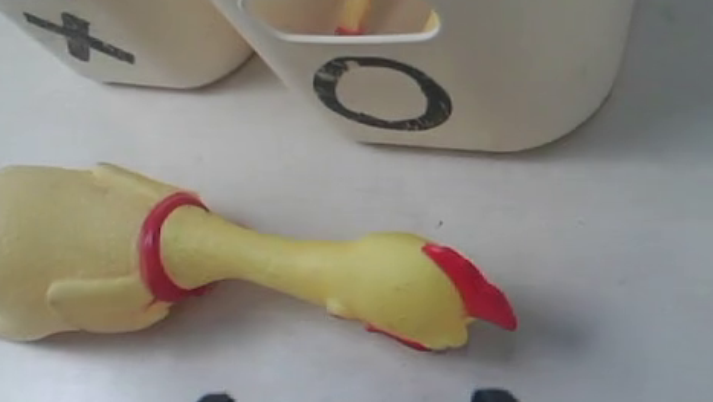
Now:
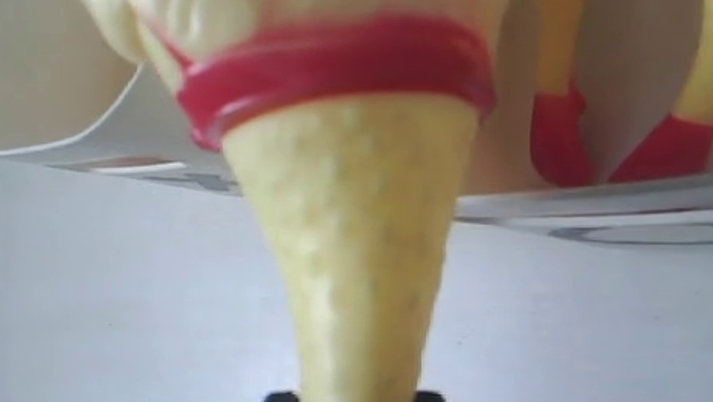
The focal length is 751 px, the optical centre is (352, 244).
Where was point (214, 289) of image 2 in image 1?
[41, 150]
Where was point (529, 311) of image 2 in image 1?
[290, 184]
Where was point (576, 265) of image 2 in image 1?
[331, 158]
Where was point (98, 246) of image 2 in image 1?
out of view
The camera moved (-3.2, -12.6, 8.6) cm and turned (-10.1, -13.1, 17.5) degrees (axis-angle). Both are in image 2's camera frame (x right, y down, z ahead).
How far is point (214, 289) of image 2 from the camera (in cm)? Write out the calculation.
Same point in image 1: (41, 150)
Lens distortion: small
Without the rotation = (41, 150) rotated by (10.1, 13.1, -17.5) degrees = (188, 94)
Parallax in y = 94 − 289 = -195 px
Pixels from centre = 94 − 244 = -150 px
Depth = (focal length × move down − pixels from centre × move ahead) ÷ parallax = (751 × (-12.6) − (-150) × 8.6) ÷ (-195) = (-9462.6 − (-1290)) ÷ (-195) = -8172.6 ÷ (-195) = 41.9 cm
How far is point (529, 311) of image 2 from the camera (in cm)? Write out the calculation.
Same point in image 1: (290, 184)
Lens distortion: small
Without the rotation = (290, 184) rotated by (10.1, 13.1, -17.5) degrees = (425, 44)
Parallax in y = 44 − 311 = -267 px
Pixels from centre = 44 − 244 = -200 px
Depth = (focal length × move down − pixels from centre × move ahead) ÷ parallax = (751 × (-12.6) − (-200) × 8.6) ÷ (-267) = (-9462.6 − (-1720)) ÷ (-267) = -7742.6 ÷ (-267) = 29.0 cm
